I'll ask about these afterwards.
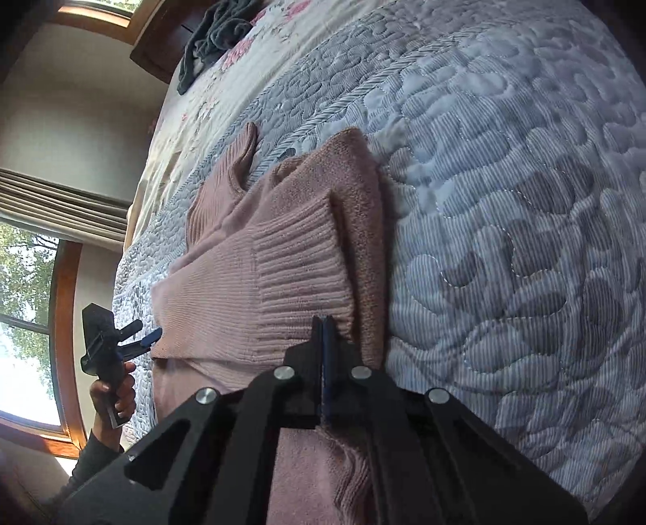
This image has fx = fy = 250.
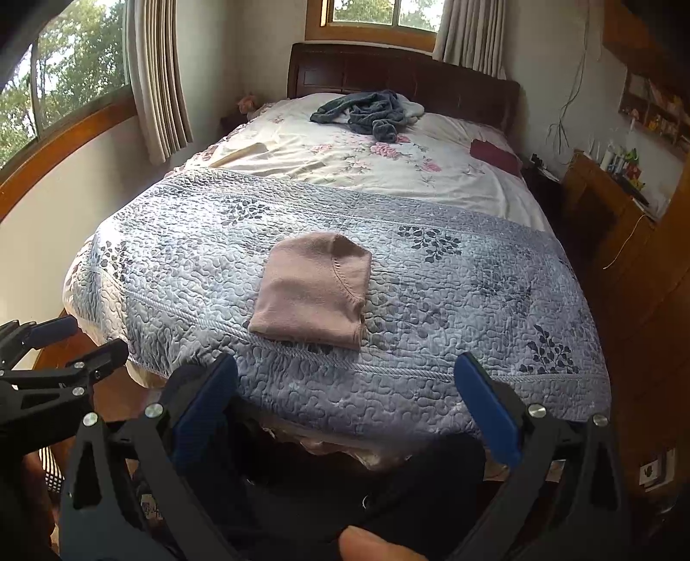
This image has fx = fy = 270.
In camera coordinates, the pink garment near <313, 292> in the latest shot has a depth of 52.1cm.
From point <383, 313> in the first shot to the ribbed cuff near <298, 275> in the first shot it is 4.9cm.
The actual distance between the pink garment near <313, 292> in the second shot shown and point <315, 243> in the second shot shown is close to 12.5cm.
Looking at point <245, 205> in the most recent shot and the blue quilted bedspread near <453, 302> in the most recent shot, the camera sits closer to the blue quilted bedspread near <453, 302> in the most recent shot.
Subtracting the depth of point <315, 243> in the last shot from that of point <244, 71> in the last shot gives 110.3cm.
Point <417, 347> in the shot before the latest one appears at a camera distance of 9.1cm.
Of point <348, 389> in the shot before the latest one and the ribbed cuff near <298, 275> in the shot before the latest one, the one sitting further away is the ribbed cuff near <298, 275> in the shot before the latest one.
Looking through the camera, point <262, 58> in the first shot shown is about 35.8cm away.
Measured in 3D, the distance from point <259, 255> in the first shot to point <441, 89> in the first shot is 15.2cm.
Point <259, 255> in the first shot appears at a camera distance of 15.8cm.
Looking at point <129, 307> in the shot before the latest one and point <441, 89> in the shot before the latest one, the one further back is point <129, 307> in the shot before the latest one.
